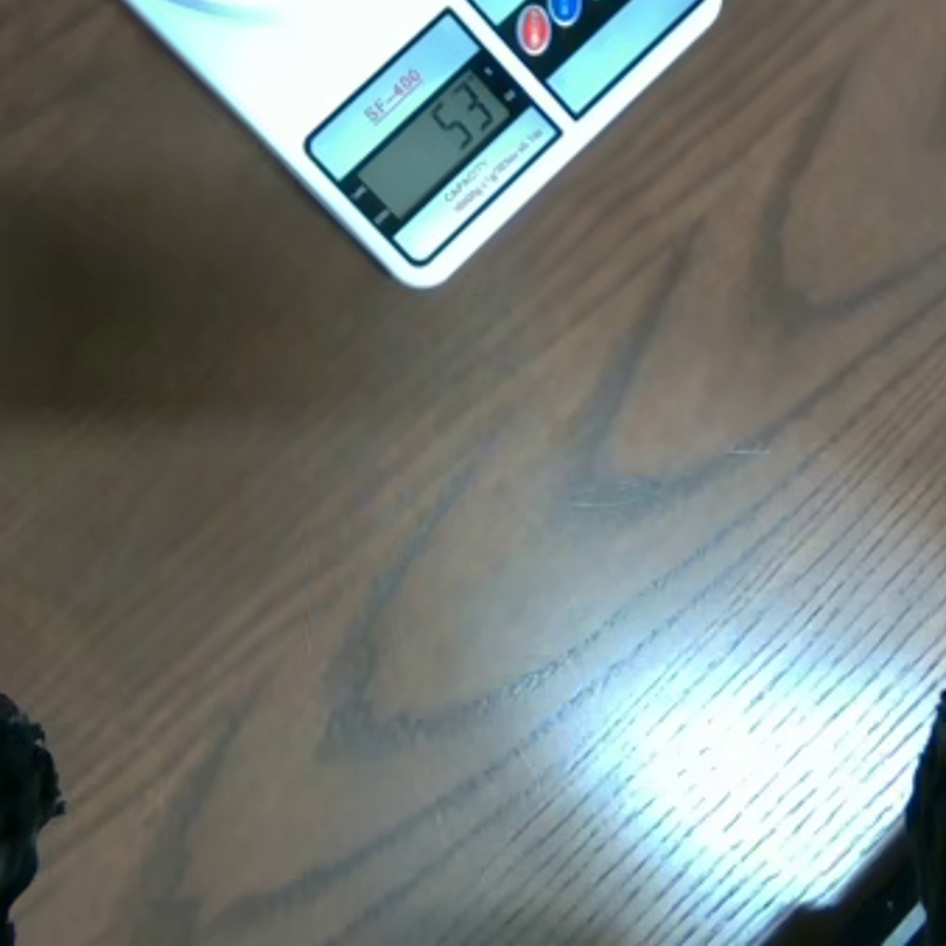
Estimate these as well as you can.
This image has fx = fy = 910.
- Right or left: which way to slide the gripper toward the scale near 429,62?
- My answer: left.
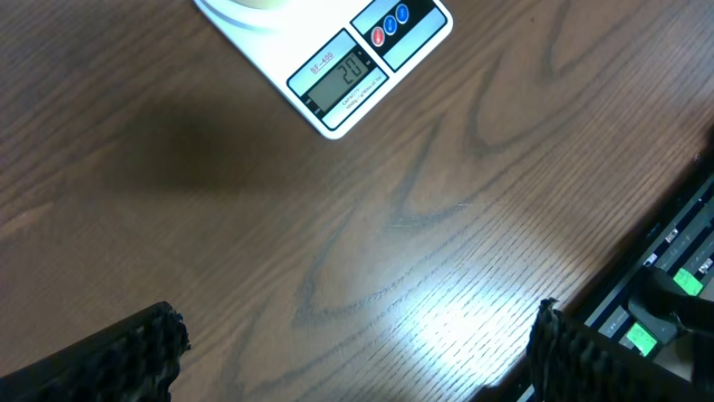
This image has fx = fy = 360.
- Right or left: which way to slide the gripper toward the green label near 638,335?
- My answer: right.
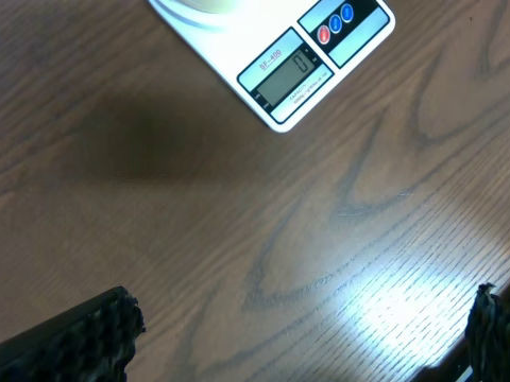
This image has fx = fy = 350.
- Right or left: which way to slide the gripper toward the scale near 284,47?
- My answer: left.
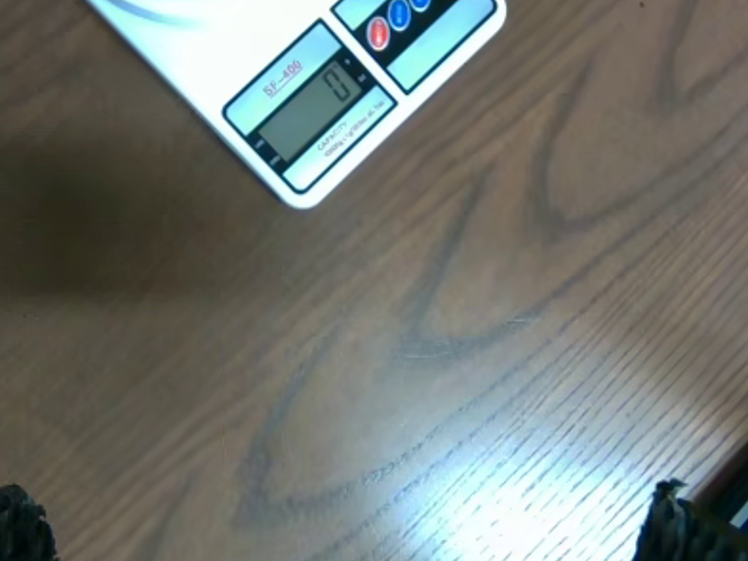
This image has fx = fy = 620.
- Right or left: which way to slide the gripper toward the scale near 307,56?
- My answer: left.
